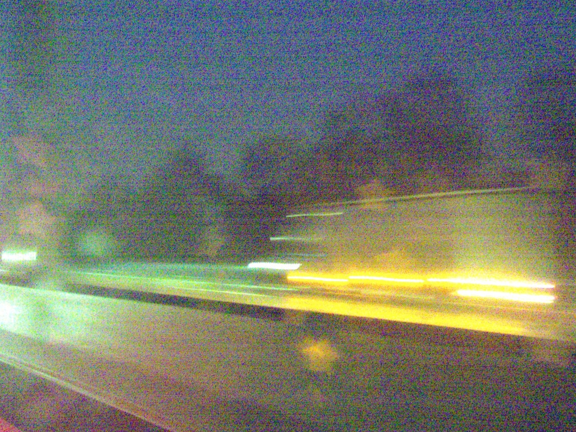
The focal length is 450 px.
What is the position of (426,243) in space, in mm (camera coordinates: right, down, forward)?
(4413, 869, 15054)

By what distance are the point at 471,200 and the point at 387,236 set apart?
2824 mm

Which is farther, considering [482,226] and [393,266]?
[393,266]

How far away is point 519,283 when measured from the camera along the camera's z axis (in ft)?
44.5

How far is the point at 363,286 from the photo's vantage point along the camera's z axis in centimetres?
1615

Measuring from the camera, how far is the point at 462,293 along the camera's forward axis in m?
14.4

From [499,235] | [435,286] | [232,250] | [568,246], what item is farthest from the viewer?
[232,250]

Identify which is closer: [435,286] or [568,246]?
[568,246]

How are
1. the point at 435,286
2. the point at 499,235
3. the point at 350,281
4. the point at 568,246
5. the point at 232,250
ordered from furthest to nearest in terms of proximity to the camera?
the point at 232,250 → the point at 350,281 → the point at 435,286 → the point at 499,235 → the point at 568,246

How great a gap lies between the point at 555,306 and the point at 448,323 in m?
2.87

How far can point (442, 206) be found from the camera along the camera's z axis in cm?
1491

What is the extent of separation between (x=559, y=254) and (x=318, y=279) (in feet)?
25.6

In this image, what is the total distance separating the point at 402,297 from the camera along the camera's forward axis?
15488 millimetres

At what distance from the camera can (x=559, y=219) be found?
13.1 metres

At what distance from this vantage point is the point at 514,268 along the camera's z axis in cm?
1358

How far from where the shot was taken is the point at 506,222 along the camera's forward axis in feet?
45.3

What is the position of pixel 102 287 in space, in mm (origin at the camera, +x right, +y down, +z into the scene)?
(-3461, 1295, 8036)

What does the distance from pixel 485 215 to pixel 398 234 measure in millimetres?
2669

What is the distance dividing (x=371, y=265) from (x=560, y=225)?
558 centimetres

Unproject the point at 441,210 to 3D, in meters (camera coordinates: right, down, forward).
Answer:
(4.83, -0.15, 14.89)

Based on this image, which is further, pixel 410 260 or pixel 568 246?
pixel 410 260

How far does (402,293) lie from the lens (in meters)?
15.4

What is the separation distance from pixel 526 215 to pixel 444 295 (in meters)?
3.24
